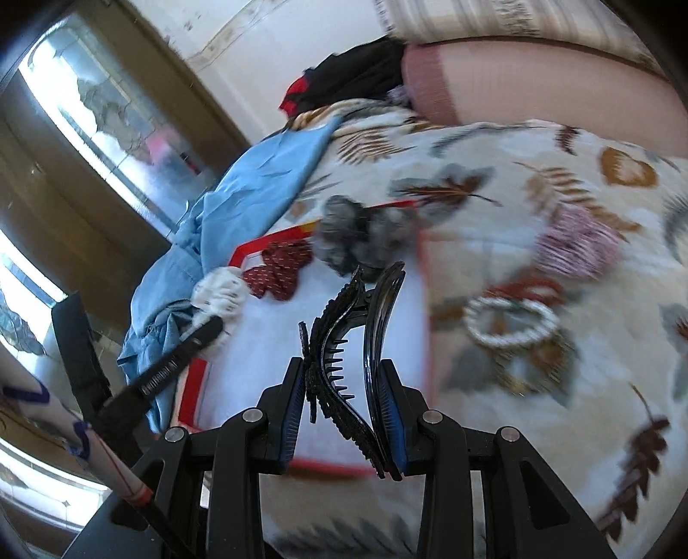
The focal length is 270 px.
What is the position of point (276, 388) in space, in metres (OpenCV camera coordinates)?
(-0.024, 0.034, 0.094)

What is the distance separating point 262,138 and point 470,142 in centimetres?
109.0

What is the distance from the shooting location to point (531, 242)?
209 millimetres

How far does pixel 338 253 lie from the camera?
0.807 feet

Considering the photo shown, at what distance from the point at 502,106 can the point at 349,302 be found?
0.525 m

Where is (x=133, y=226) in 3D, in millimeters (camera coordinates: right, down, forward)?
(-775, -264, 742)

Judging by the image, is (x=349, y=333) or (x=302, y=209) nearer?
(x=349, y=333)

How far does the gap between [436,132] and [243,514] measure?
54.2 cm

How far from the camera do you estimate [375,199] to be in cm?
34.7

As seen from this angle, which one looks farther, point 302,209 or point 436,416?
point 302,209

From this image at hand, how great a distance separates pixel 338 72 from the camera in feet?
1.755

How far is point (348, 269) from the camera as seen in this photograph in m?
0.253

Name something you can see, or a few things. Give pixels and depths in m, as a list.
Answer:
- leaf-print blanket (537, 172): 0.245 m

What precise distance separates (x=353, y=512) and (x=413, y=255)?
0.243m

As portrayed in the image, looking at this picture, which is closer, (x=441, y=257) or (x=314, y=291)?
(x=441, y=257)

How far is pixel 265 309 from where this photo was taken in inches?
12.01

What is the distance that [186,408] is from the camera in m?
0.256

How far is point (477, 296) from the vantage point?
212mm
